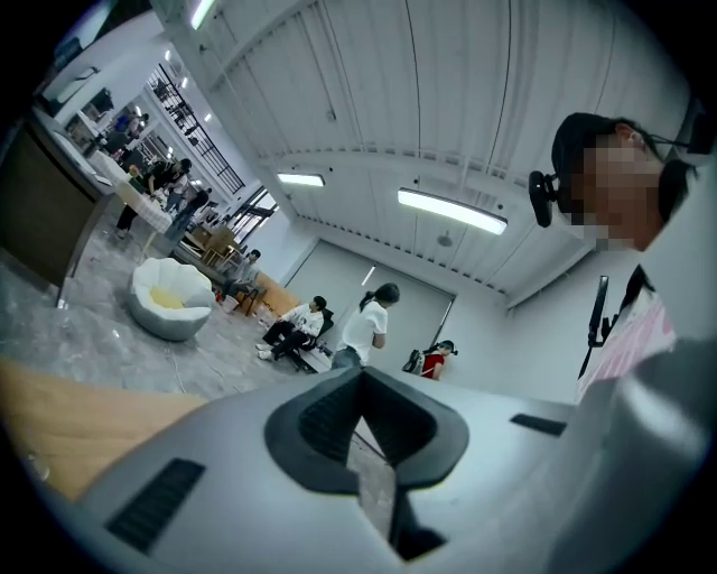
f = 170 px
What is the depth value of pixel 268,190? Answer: 3.01 meters.
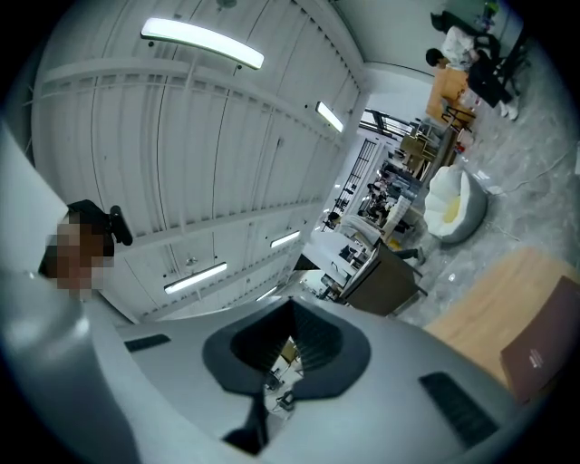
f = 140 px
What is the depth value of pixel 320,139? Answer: 2.46 meters.
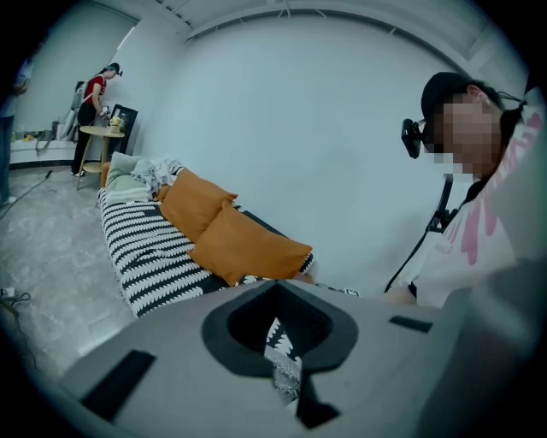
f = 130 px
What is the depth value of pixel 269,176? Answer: 0.70 meters.
